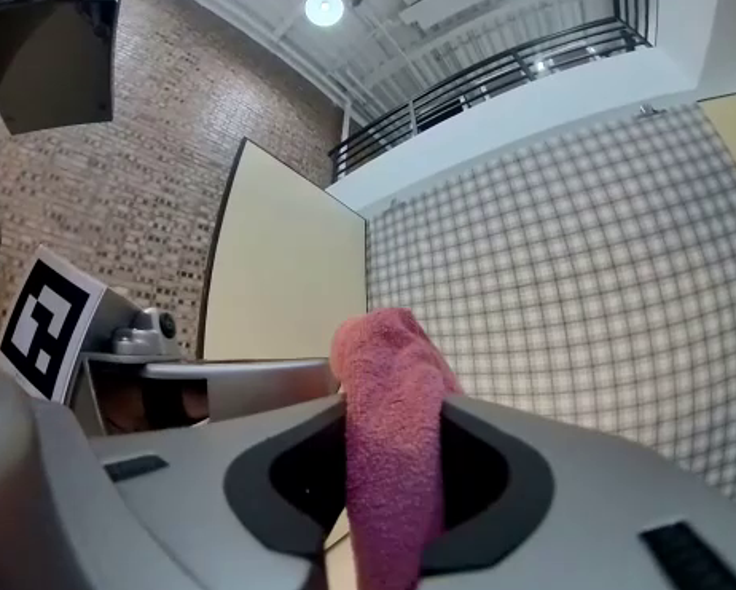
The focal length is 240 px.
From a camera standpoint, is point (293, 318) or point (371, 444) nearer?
point (371, 444)

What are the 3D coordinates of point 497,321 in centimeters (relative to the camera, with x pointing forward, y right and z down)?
(85.3, 49.9, 11.0)

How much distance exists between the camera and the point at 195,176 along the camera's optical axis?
73.57 inches

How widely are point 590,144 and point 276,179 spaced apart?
4.400 feet

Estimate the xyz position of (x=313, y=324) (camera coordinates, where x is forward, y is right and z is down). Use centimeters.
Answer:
(102.9, -23.4, 12.6)

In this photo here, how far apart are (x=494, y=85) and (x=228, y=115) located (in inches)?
113.50

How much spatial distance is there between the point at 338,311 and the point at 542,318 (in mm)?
877

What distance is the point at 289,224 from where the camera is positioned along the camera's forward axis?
98.5 cm

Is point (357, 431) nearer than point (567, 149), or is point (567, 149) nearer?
point (357, 431)

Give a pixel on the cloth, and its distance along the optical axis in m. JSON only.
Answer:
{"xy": [395, 410], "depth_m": 0.091}

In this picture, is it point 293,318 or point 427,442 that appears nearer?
point 427,442

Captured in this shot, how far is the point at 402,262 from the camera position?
1.23 metres

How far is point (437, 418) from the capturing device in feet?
0.29

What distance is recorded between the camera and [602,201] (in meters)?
0.60

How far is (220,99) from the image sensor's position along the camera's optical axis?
80.48 inches

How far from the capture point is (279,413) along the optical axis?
0.271 feet

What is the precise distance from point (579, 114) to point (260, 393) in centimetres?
219.2

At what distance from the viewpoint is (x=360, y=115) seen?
397.4cm
